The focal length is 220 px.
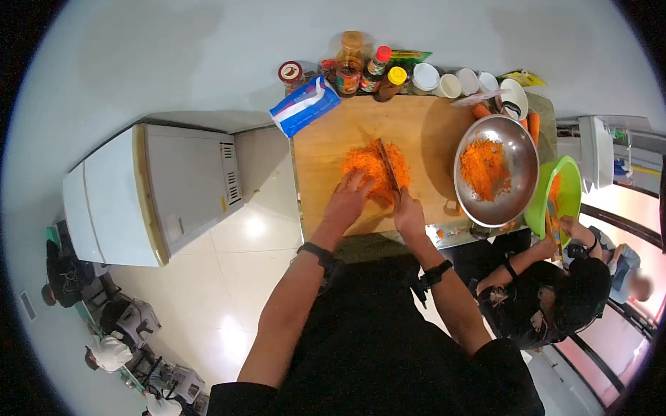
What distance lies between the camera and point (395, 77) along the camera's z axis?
1.382 feet

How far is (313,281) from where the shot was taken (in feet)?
1.278

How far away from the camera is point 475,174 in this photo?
2.048 ft

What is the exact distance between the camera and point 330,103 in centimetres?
53.1

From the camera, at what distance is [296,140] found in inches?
23.78

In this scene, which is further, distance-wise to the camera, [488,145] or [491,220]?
[491,220]

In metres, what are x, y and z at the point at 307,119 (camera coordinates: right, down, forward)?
(-0.067, -0.227, 0.539)

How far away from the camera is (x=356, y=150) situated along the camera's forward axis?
59.9cm

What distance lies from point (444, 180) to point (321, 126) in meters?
0.418

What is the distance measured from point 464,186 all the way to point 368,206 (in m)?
0.336

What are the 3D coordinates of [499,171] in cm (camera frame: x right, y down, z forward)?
(58.0, -12.5, 60.9)

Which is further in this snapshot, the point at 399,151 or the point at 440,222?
the point at 440,222

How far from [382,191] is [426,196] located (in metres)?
0.172

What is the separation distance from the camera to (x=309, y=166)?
64.0 cm

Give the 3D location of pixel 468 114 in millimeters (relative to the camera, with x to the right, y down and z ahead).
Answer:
(435, -303, 573)

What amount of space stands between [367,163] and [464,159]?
13.32 inches

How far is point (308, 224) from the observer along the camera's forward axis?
67.0 cm

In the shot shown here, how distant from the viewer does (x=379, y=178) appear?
58.6 centimetres

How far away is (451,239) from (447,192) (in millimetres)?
183

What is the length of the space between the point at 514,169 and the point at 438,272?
51.2 cm
